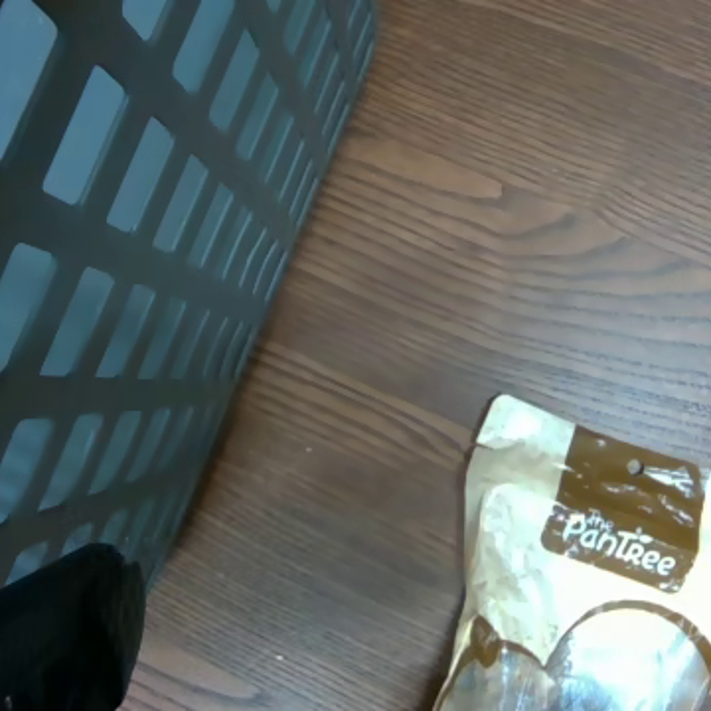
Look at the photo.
How far left/right must the TCP travel to sit in line with the dark plastic grid basket at pixel (72, 149)? In centimetres, please. Tell me briefly. Answer: 7.4 cm left, more or less.
How far left/right must the TCP travel to sit in line with the tan card-topped packet at pixel (629, 546)? In centimetres, please. Tell me briefly. Answer: 8.9 cm right, more or less.
Would moving the gripper 10 cm in its pointing direction leave it still before the dark plastic grid basket at pixel (72, 149)? (Y/N) Answer: N
vertical offset of the dark plastic grid basket at pixel (72, 149) from the tool axis in the gripper's frame? In centimetres, please. Answer in a sentence. Answer: Moving 5.3 cm up aligns it.
